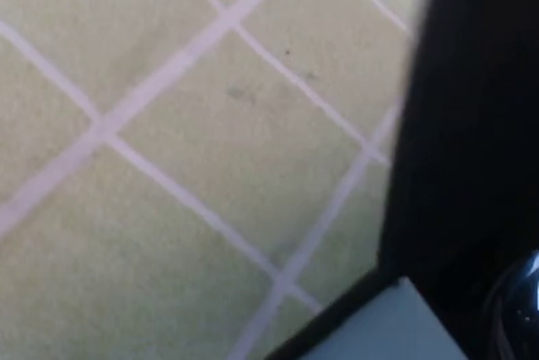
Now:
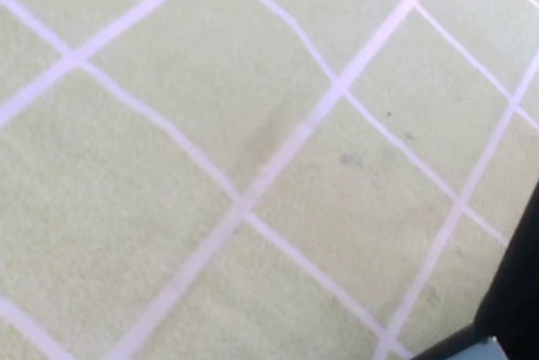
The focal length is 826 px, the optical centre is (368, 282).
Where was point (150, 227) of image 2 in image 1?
out of view
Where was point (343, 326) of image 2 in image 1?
[228, 264]
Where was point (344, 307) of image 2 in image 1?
[231, 244]
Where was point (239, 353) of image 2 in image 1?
[95, 286]
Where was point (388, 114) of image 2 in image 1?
[286, 51]
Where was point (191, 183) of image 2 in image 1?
[40, 99]
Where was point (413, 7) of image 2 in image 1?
out of view
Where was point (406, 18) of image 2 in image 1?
out of view
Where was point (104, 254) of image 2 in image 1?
out of view
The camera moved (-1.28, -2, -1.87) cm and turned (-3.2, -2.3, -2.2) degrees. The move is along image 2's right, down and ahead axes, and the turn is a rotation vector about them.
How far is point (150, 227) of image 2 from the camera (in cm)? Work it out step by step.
Same point in image 1: out of view, so can't triangulate
Depth ≈ 14.1 cm
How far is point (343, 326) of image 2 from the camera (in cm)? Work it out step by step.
Same point in image 1: (228, 264)
Lens distortion: small
With the camera's turn undone = (228, 264) rotated by (3.2, 2.3, 2.2) degrees = (263, 213)
Parallax in y = 213 - 326 = -113 px
Pixels from centre = 213 - 282 = -69 px
Depth = (focal length · move down - pixels from centre · move ahead) / parallax = (826 · (-2) - (-69) · (-1.87)) / (-113) = (-1652 - 129.03) / (-113) = -1781.03 / (-113) = 15.8 cm
